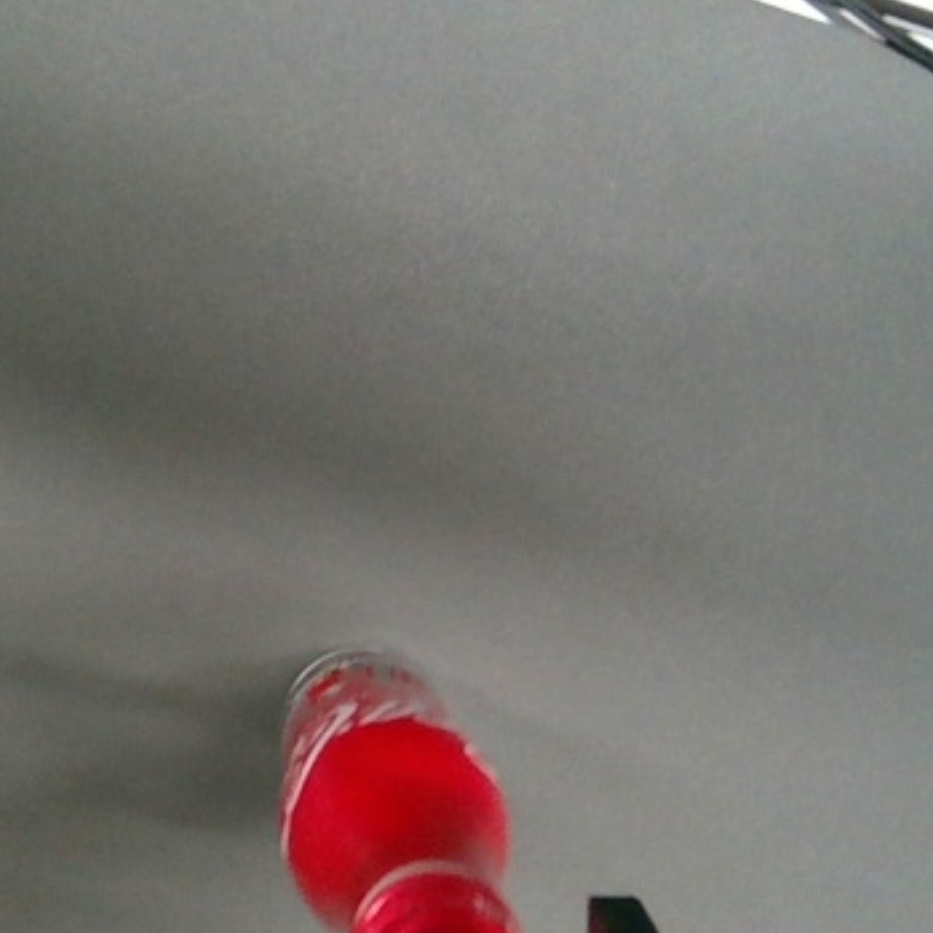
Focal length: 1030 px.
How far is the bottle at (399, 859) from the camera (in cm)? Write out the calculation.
Actual size ≈ 4.4 cm
Edges: (311, 906), (503, 806)
Size in the image = √((503 - 311)² + (906 - 806)²) = 216 px
Distance from the camera = focal length × actual size / size in the image = 1030 × 4.4 / 216 = 21.0 cm
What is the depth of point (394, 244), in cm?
32.7
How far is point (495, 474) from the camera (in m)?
0.336
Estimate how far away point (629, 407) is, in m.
0.338
